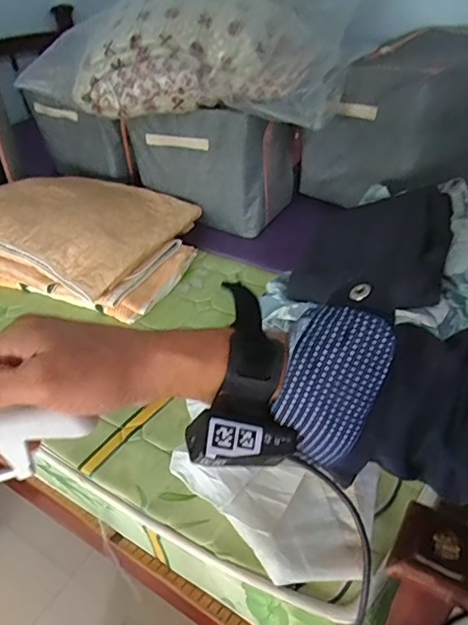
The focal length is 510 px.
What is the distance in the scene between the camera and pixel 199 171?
127.1cm

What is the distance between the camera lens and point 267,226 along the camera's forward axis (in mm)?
1338

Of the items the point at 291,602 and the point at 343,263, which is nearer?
the point at 291,602

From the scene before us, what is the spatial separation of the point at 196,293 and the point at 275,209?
335 mm

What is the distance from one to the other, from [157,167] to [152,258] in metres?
0.261

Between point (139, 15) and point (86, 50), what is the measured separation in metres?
0.161

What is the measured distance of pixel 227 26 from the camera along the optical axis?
3.766 feet

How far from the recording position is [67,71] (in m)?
1.250

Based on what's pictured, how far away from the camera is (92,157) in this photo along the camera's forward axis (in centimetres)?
150.1

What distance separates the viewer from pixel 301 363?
329 millimetres

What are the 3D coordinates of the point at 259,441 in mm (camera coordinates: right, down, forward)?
(16, 83, 321)

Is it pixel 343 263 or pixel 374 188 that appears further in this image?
pixel 374 188

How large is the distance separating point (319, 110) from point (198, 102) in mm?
260

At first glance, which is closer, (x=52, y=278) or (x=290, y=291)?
(x=290, y=291)

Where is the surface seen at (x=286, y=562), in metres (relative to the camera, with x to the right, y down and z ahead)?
(0.070, 0.334, 0.658)

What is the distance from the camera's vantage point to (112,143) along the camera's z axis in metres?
1.420

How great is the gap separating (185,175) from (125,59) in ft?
0.927

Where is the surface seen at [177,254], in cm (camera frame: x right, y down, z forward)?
(-13.8, -14.0, 126.2)

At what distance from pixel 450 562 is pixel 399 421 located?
0.134m

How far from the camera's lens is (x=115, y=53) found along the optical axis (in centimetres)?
113.7

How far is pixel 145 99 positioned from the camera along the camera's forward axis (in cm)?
115.6

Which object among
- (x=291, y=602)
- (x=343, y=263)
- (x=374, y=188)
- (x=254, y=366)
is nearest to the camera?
(x=254, y=366)

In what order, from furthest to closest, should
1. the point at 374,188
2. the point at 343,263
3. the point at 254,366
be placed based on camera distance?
1. the point at 374,188
2. the point at 343,263
3. the point at 254,366
